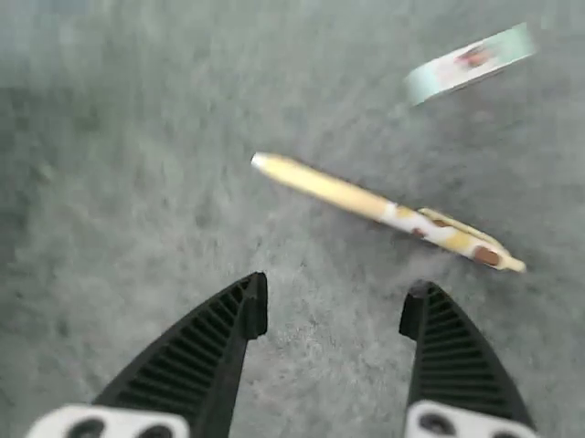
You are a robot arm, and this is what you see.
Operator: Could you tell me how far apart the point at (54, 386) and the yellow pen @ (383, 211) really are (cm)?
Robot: 17.6 cm
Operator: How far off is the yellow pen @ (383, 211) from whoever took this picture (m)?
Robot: 0.204 m
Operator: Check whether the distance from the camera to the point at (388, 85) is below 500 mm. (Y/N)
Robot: Y
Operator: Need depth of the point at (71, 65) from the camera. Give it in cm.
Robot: 20.1 cm
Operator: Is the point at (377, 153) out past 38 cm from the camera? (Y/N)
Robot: N
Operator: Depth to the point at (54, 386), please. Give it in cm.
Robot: 19.1 cm
